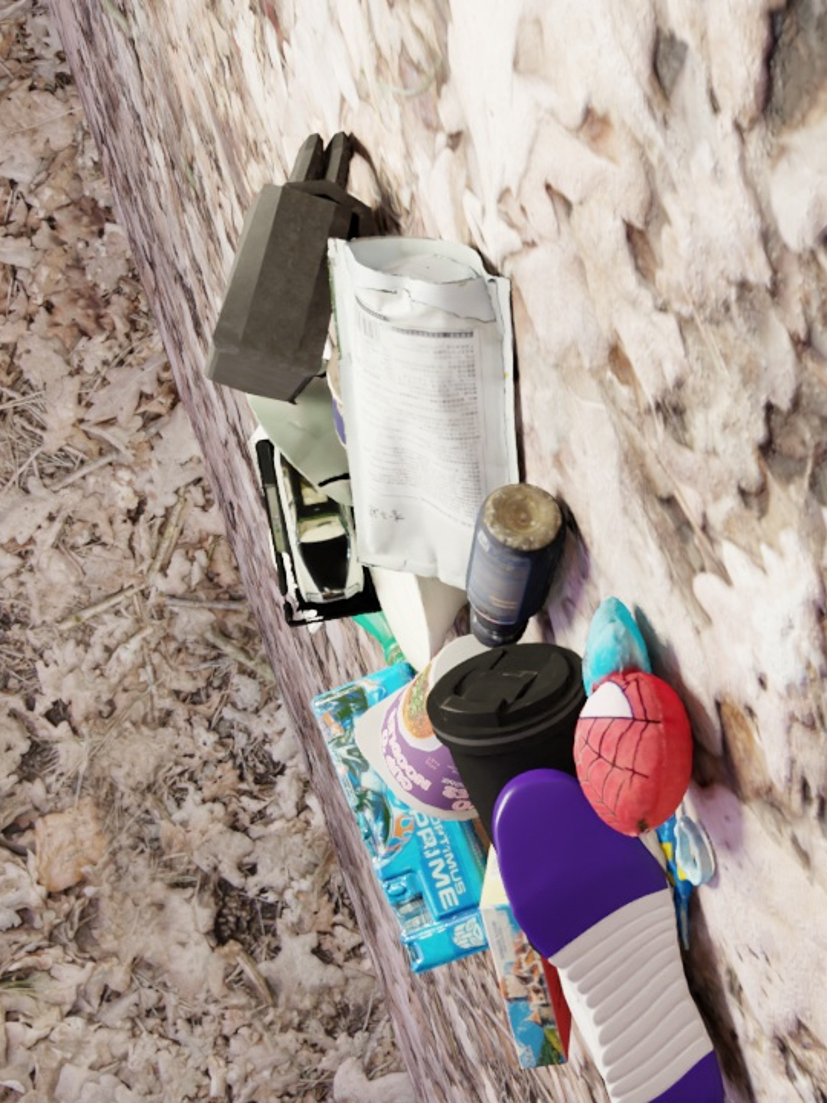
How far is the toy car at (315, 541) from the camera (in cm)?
125.2
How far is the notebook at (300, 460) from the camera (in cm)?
137.3
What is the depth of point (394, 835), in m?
1.151
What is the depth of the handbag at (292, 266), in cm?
108.5
